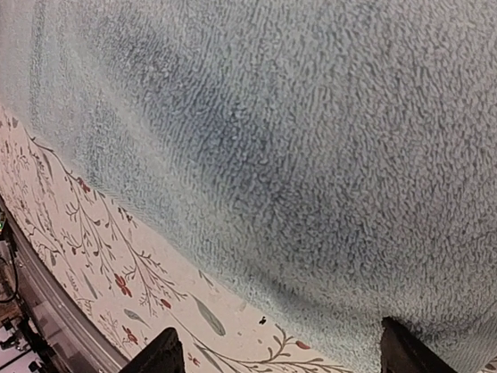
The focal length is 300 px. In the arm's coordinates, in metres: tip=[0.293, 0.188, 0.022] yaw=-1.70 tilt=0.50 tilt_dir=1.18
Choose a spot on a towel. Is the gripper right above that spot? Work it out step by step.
Towel: at (340, 140)
Going straight down, the gripper lands at: (304, 311)
Offset right in the picture ~ 0.011 m
Offset up in the picture ~ 0.065 m
Picture right, in the arm's axes = (cos(yaw), sin(yaw)) = (cos(-1.70), sin(-1.70)) = (-0.129, -0.992)
Picture up, in the arm's axes = (-sin(yaw), cos(yaw)) = (0.992, -0.129)
Move = offset right * picture right + offset up * picture up = 0.011 * (-0.129, -0.992) + 0.065 * (0.992, -0.129) = (0.063, -0.019) m
Goal = tip + move = (0.293, 0.188) + (0.063, -0.019) = (0.356, 0.169) m
Length of the move = sqrt(0.063**2 + (-0.019)**2) = 0.066 m
Lined up (within 0.02 m)? 0.066 >= 0.02, so no
